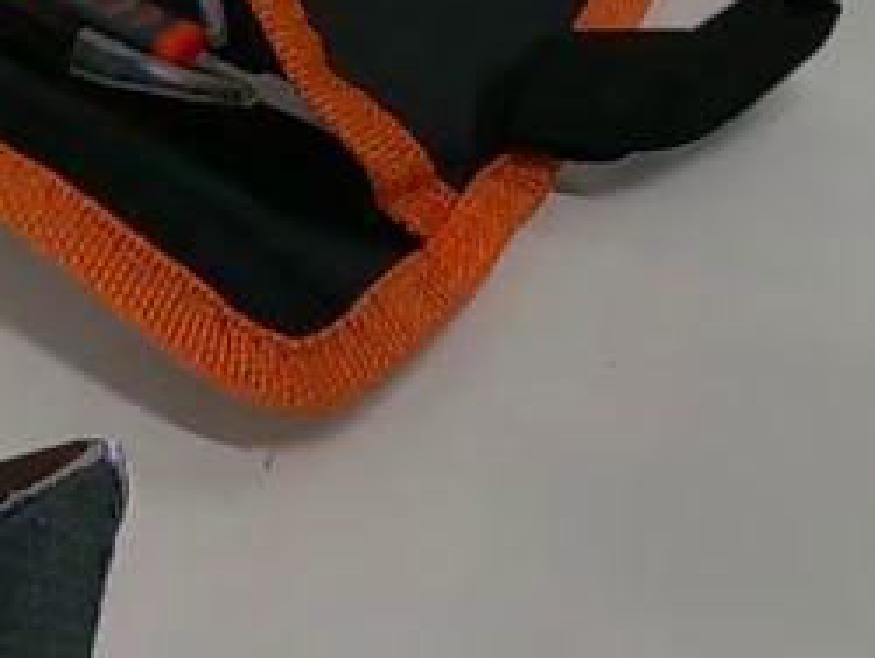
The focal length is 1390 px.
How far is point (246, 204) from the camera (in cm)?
17.3
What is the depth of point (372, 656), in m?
0.155
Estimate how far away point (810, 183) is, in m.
0.206
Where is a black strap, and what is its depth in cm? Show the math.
Pixel: (603, 96)
Opposite edges: (487, 124), (823, 40)
Size in the image = sqrt((823 - 487)^2 + (124 - 40)^2) = 346 px
Physical size ≈ 5.2 cm
Distance from the camera = focal length * physical size / size in the image = 1390 * 5.2 / 346 = 20.9 cm
